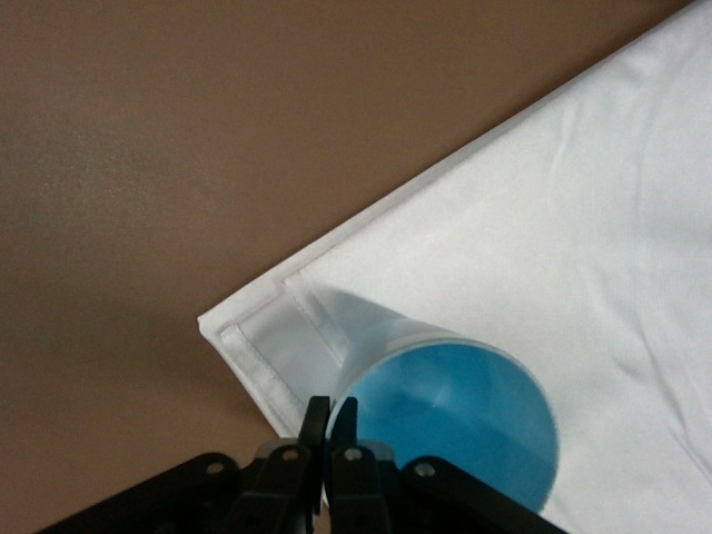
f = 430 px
What's the camera depth reading for the surface at (x=269, y=179) in cm? Roughly is fine. Leave out the unit.
=> 21
What's the camera depth reading for the blue cup in cm? Roughly is fine. Leave out the unit.
=> 19
Please report the distance between the lens and the surface at (x=250, y=227). In cm, please. Roughly is fine. Leave out the unit.
=> 21
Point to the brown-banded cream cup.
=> Not in the image.
